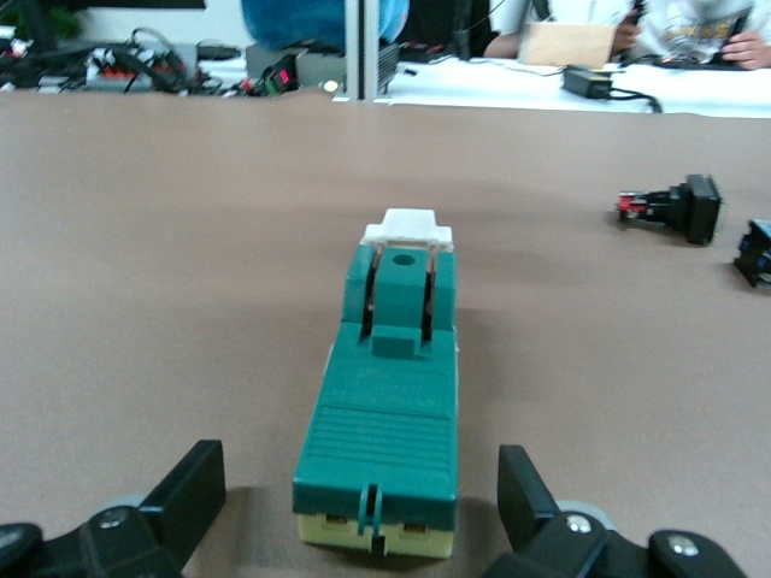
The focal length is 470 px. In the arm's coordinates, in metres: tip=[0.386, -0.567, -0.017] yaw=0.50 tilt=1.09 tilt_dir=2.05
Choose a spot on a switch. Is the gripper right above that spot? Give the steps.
Switch: at (393, 397)
Where the gripper would land: (359, 470)
Offset right in the image ~ 0.010 m
Offset up in the image ~ -0.003 m
Image right, in the arm's axes = (cos(yaw), sin(yaw)) = (cos(0.50), sin(0.50)) = (0.878, 0.479)
Image up, in the arm's axes = (-sin(yaw), cos(yaw)) = (-0.479, 0.878)
Move = offset right * image right + offset up * image up = 0.010 * (0.878, 0.479) + (-0.003) * (-0.479, 0.878) = (0.010, 0.002) m
Target = tip + move = (0.386, -0.567) + (0.010, 0.002) = (0.396, -0.565) m
Length of the move = sqrt(0.010**2 + 0.002**2) = 0.010 m
Lined up (within 0.02 m)? 0.010 < 0.02, so yes
